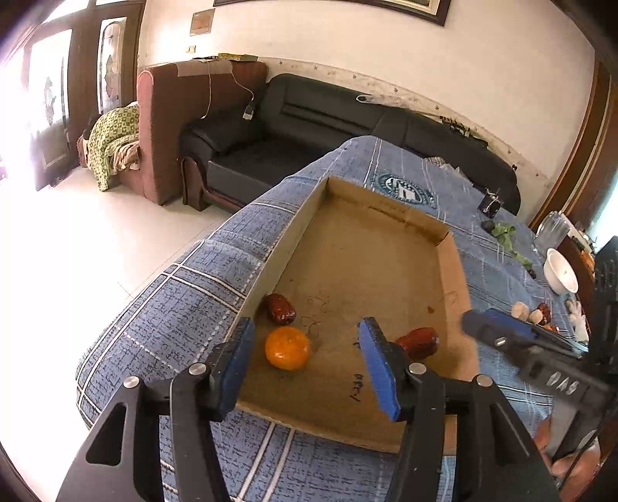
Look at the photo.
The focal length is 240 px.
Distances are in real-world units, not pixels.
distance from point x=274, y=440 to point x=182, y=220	146.4 centimetres
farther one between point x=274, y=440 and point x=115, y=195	Point x=115, y=195
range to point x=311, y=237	27.9 centimetres
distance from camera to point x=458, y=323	21.6 centimetres
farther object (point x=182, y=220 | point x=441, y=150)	Point x=182, y=220
